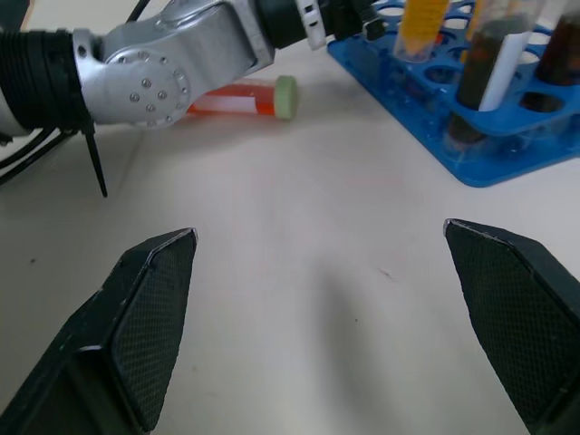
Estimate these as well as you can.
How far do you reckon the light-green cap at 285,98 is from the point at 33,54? Just about 15.4 cm.
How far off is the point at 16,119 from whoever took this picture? Roughly 20.1 cm from the viewpoint.
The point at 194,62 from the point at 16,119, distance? That's roughly 10.5 cm.
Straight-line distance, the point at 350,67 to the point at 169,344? Around 31.0 cm.
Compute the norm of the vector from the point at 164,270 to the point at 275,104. Roughly 21.5 cm.
